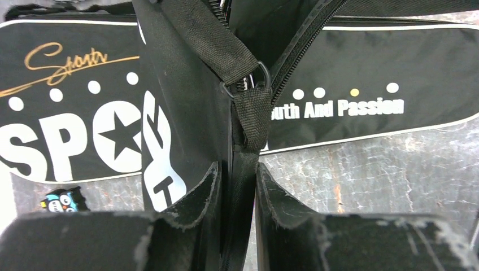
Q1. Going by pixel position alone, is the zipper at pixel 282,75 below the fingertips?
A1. No.

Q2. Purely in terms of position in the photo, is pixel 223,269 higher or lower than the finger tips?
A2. In the photo, pixel 223,269 appears lower than the finger tips.

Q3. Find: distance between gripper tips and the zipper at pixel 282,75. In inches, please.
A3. I estimate 2.3 in.

